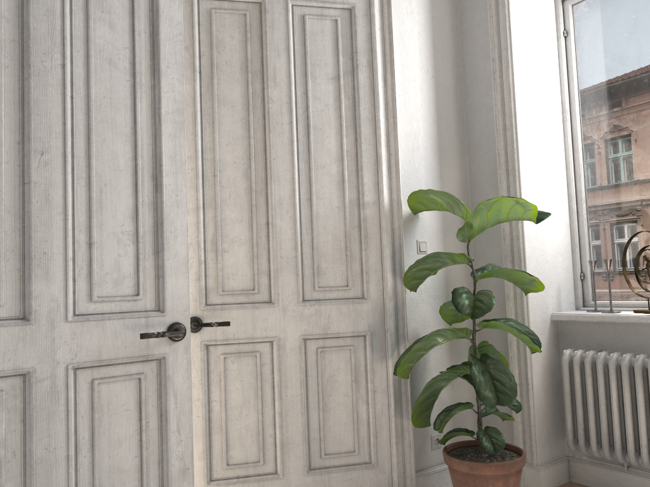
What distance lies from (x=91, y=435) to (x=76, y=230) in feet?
2.55

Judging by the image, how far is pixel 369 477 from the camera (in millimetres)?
2897

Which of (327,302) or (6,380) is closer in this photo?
(6,380)

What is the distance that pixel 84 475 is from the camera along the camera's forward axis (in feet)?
6.89

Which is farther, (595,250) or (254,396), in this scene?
(595,250)

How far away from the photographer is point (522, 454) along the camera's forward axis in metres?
2.68

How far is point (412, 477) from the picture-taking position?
2.94 meters

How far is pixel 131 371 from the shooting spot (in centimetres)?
223

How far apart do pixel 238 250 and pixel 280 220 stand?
258 millimetres

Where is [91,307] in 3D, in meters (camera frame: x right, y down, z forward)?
(-0.89, 0.23, 2.16)

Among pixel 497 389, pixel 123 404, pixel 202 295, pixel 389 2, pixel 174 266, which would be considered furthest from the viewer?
pixel 389 2

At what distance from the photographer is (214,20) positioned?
9.54 ft

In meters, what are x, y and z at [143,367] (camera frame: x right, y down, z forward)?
(-0.73, 0.48, 2.26)

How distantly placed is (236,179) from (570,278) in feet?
6.69

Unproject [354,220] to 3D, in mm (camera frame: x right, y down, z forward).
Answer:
(157, -149, 3000)

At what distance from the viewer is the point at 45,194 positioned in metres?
2.08

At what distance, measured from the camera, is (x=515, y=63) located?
10.5 feet

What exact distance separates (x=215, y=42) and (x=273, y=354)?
5.35ft

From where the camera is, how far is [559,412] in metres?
3.18

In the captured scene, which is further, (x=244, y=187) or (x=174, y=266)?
(x=244, y=187)

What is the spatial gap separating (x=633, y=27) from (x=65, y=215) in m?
3.09

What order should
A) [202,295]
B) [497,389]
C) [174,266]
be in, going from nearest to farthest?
[174,266] → [497,389] → [202,295]

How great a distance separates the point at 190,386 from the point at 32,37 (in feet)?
4.86
